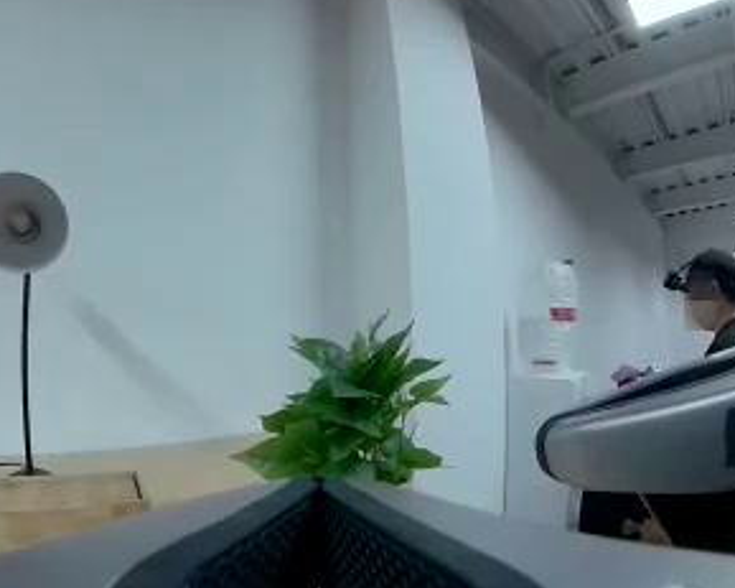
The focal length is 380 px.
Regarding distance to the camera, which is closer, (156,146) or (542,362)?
(156,146)

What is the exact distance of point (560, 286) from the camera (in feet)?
5.229

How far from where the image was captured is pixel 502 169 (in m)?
1.993

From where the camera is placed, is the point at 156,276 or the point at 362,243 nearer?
the point at 156,276

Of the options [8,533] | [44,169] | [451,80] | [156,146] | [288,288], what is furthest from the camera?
[451,80]

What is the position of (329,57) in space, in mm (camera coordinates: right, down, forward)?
(-119, -871, 1288)

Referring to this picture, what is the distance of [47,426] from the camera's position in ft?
2.145

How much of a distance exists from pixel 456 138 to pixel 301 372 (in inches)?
41.23

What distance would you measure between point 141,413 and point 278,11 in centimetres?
134.6

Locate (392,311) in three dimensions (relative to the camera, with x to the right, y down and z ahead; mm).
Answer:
(82, 57, 1236)

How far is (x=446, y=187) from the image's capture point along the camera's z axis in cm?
137.1

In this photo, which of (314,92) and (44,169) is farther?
(314,92)

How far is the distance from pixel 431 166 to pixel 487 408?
36.73 inches

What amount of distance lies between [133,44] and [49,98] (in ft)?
0.913

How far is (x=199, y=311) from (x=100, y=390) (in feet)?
1.039

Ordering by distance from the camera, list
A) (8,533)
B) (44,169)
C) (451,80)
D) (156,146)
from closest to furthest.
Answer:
1. (8,533)
2. (44,169)
3. (156,146)
4. (451,80)

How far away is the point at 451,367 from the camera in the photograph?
1.324m

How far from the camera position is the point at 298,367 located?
1.144m

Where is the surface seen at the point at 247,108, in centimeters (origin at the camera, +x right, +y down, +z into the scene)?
(-34.4, -56.1, 105.0)

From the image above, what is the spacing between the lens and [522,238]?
2.095 m

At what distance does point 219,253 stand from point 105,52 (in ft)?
2.050

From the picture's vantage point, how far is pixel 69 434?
0.688 meters

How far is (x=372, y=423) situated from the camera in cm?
38.1
